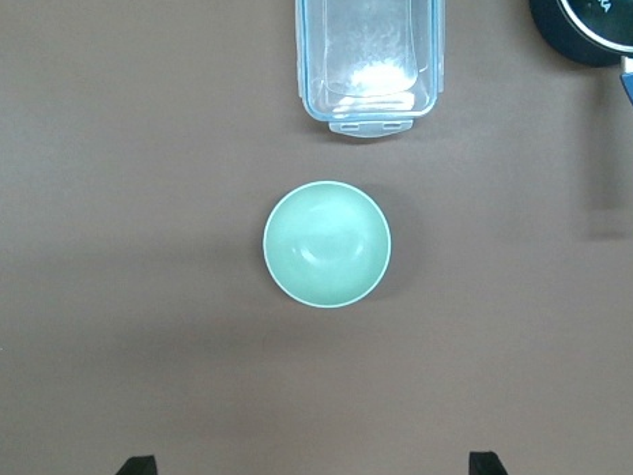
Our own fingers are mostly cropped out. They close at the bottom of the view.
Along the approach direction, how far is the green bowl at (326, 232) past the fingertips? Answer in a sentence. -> The approach-axis offset between the TCP and the green bowl is 444 millimetres.
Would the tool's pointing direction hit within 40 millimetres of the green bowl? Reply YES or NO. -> NO
